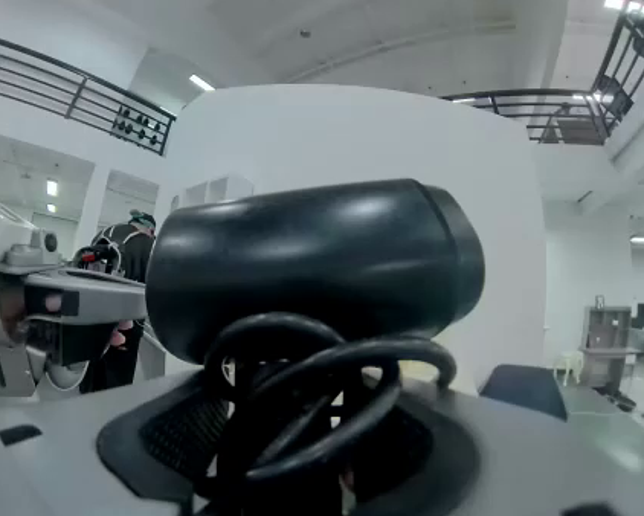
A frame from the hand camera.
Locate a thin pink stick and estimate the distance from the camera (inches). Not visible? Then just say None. None
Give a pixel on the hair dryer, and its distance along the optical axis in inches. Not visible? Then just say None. (318, 266), 3.5 in
